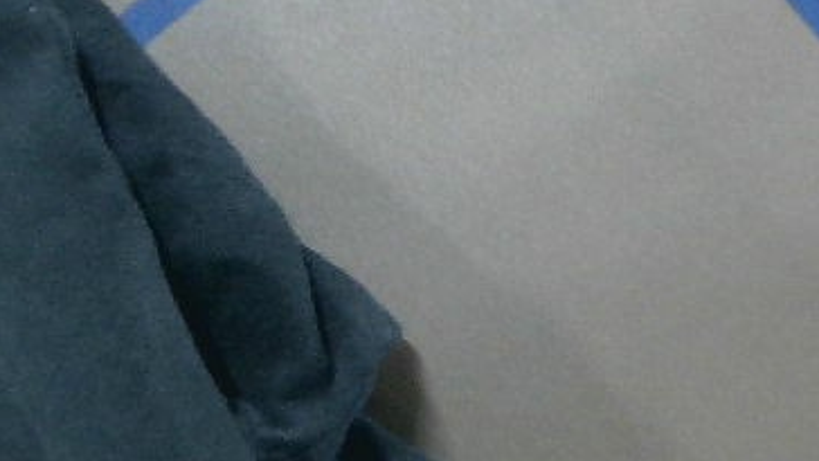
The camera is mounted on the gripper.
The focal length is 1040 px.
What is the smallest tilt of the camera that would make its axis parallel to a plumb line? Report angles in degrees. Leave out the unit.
13
